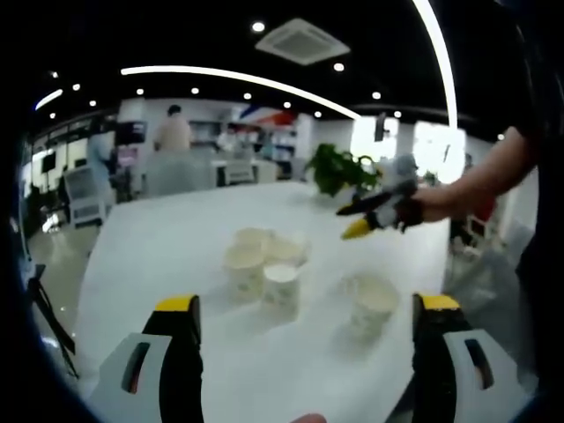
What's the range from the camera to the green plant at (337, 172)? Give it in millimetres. 837
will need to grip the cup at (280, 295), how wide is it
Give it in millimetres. 52
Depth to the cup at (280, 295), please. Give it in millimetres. 249
